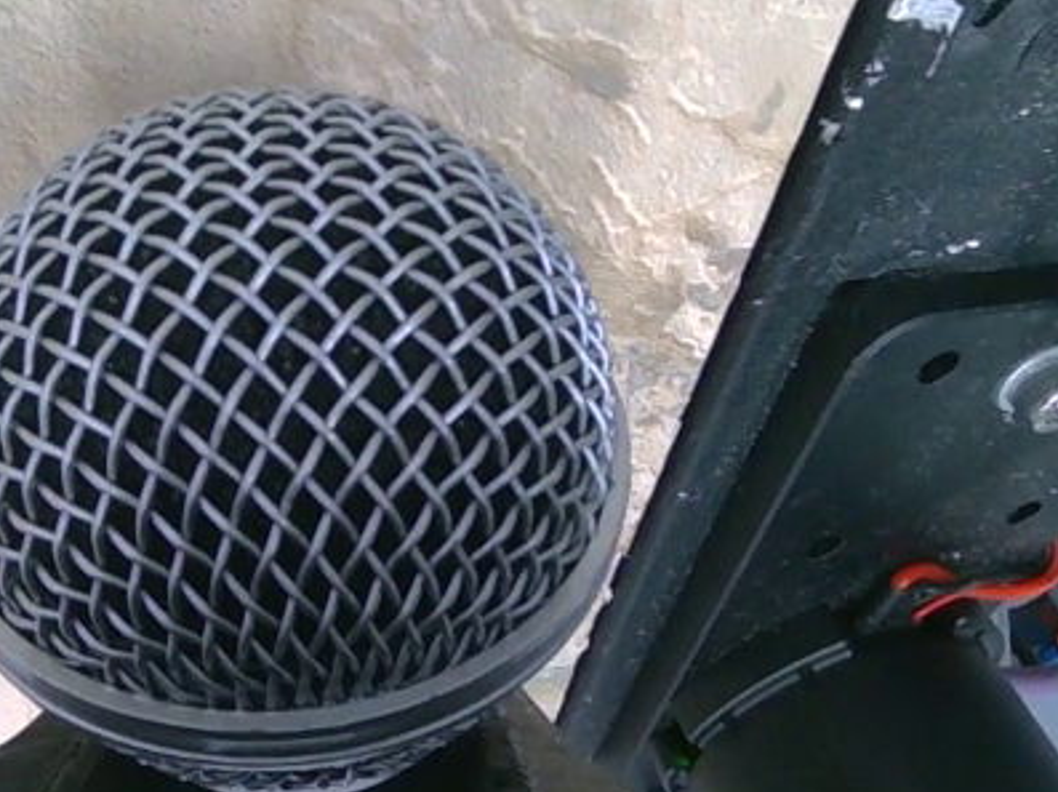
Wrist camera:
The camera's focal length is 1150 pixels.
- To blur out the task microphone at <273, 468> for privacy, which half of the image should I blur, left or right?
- Left
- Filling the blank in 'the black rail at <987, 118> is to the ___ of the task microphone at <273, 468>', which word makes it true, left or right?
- Right
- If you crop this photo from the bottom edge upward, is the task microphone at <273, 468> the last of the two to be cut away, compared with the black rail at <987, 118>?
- No
